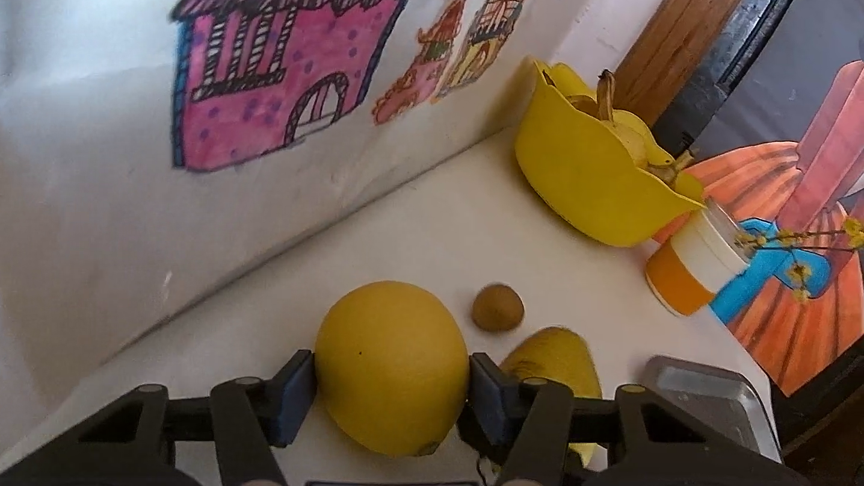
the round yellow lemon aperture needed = 0.046 m.
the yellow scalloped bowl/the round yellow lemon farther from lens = The yellow scalloped bowl.
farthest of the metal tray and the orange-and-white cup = The orange-and-white cup.
